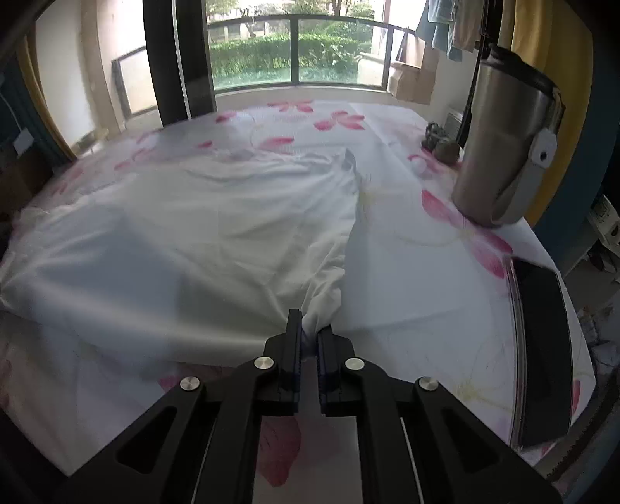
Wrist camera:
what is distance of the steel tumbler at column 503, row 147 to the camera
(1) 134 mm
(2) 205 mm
1

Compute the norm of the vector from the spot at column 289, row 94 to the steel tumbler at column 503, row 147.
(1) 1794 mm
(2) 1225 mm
1

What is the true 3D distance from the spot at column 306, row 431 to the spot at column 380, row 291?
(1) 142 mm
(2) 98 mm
2

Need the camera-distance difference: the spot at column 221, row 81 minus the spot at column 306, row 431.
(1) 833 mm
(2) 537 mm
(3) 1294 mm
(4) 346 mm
3

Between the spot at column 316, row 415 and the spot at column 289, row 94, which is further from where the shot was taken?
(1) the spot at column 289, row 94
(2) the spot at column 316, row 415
1

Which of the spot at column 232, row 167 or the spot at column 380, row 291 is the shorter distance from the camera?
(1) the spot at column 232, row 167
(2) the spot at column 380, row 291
2

